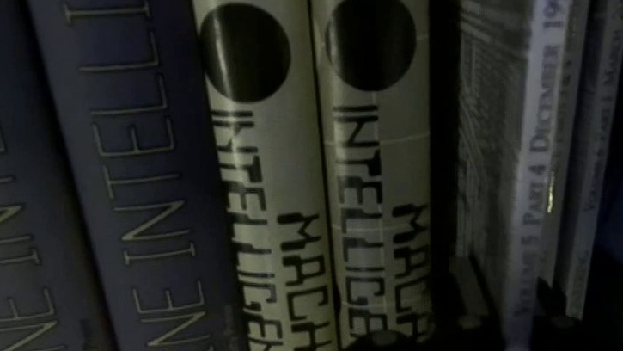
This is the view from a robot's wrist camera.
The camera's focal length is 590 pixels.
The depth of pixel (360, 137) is 0.154m.
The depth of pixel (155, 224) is 0.161m.
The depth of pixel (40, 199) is 0.156m.
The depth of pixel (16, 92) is 0.146m.
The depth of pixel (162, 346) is 0.175m.
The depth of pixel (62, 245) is 0.162m.
